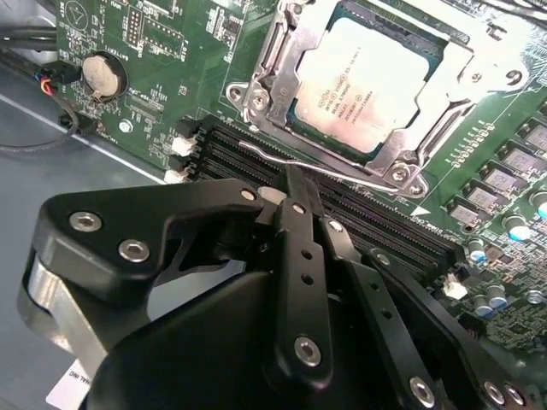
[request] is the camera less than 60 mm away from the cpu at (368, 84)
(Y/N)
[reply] N
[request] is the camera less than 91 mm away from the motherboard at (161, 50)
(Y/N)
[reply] N
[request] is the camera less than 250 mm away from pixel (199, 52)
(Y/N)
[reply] Y
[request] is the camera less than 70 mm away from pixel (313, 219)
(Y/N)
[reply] N
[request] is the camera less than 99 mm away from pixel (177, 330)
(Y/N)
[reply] Y
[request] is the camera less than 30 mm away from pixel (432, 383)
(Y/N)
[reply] N
